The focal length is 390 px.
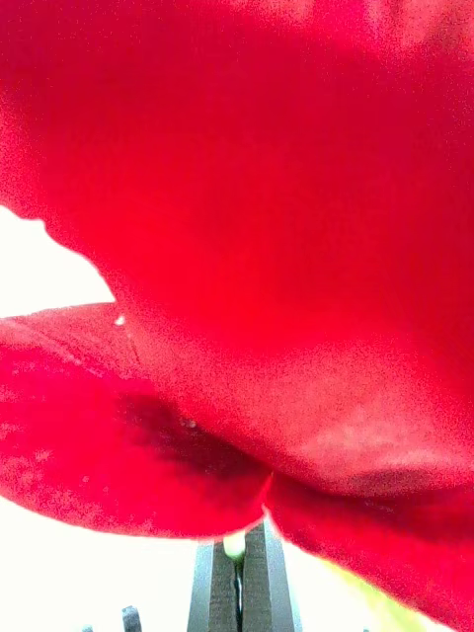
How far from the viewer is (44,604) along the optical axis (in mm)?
306

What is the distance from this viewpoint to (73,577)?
0.990ft

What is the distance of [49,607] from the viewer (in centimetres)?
31.3

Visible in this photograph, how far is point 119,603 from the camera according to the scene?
371 millimetres

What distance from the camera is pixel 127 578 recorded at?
0.34 metres

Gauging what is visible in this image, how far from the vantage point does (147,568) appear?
348 millimetres

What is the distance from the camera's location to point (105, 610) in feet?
1.20
